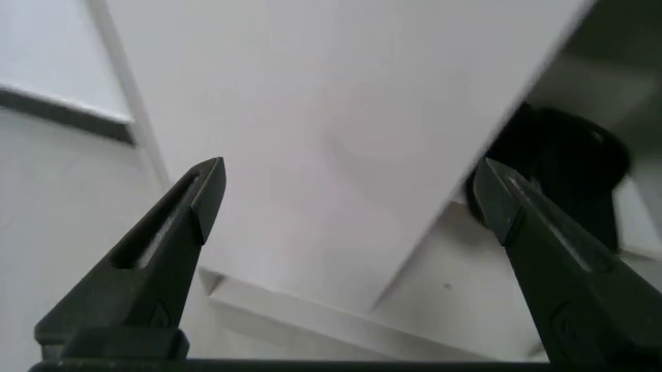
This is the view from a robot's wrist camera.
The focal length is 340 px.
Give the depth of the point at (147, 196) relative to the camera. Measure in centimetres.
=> It's roughly 63.3cm from the lens.
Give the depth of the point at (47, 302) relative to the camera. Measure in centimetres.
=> It's roughly 57.3cm from the lens.
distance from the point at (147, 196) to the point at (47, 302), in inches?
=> Approximately 9.3in.
